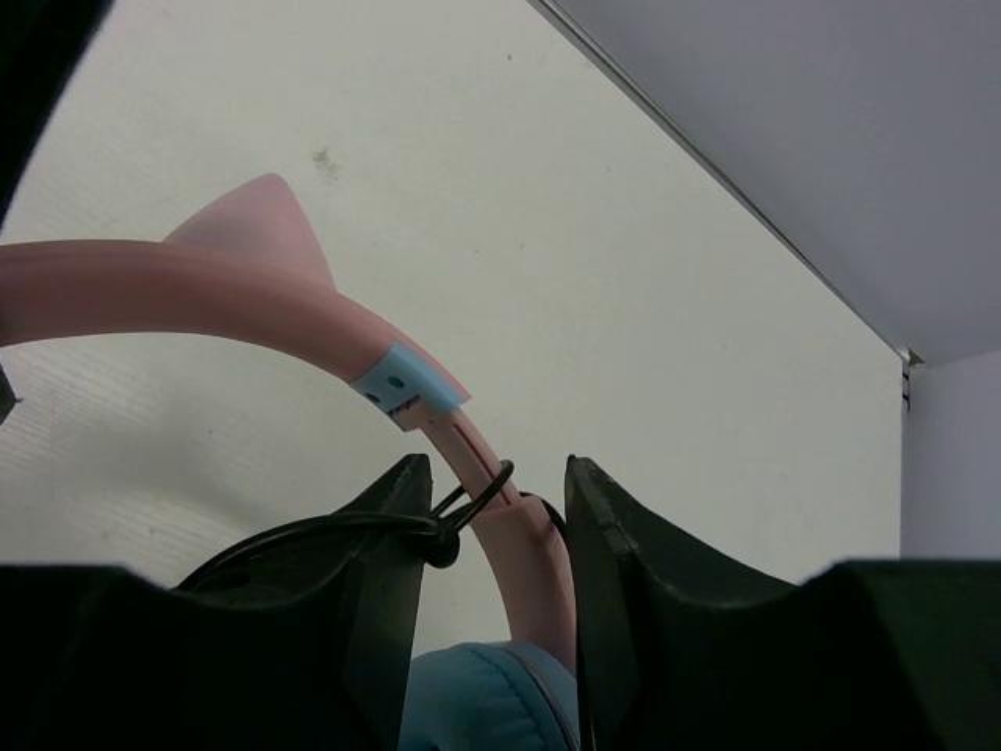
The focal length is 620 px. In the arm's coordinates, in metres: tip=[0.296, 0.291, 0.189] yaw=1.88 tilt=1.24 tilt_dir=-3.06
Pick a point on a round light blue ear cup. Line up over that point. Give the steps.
Round light blue ear cup: pixel (487, 695)
Going straight down, the gripper lands at: (482, 463)
Offset right in the image ≈ 0.003 m
Offset up in the image ≈ -0.053 m
Image right, in the arm's axes = (cos(yaw), sin(yaw)) = (cos(1.88), sin(1.88)) = (-0.304, 0.953)
Image up, in the arm's axes = (-sin(yaw), cos(yaw)) = (-0.953, -0.304)
Move = offset right · image right + offset up · image up = 0.003 · (-0.304, 0.953) + (-0.053) · (-0.953, -0.304) = (0.050, 0.019) m
Goal = tip + move = (0.296, 0.291) + (0.050, 0.019) = (0.346, 0.310) m
Length of the move = √(0.050² + 0.019²) = 0.053 m
Already lined up (within 0.02 m)? 0.053 ≥ 0.02, so no
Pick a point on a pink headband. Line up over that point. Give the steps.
Pink headband: pixel (143, 288)
Going straight down, the gripper lands at: (482, 463)
Offset right in the image ≈ -0.079 m
Offset up in the image ≈ 0.027 m
Image right, in the arm's axes = (cos(yaw), sin(yaw)) = (cos(1.88), sin(1.88)) = (-0.304, 0.953)
Image up, in the arm's axes = (-sin(yaw), cos(yaw)) = (-0.953, -0.304)
Move = offset right · image right + offset up · image up = -0.079 · (-0.304, 0.953) + 0.027 · (-0.953, -0.304) = (-0.002, -0.083) m
Goal = tip + move = (0.296, 0.291) + (-0.002, -0.083) = (0.294, 0.208) m
Length of the move = √((-0.002)² + (-0.083)²) = 0.083 m
Already lined up (within 0.02 m)? 0.083 ≥ 0.02, so no
